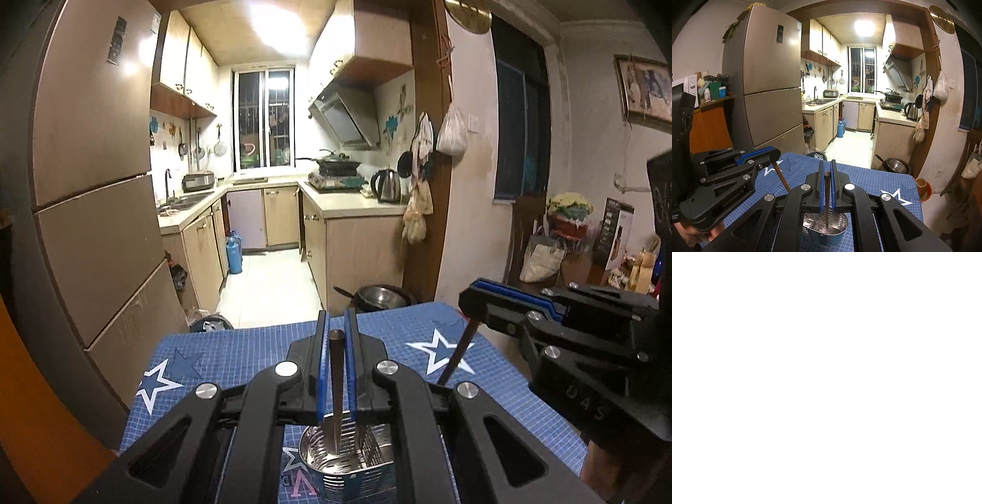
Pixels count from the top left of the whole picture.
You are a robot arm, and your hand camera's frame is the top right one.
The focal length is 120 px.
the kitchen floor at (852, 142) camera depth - 240 cm
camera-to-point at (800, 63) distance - 93 cm
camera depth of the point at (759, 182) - 46 cm
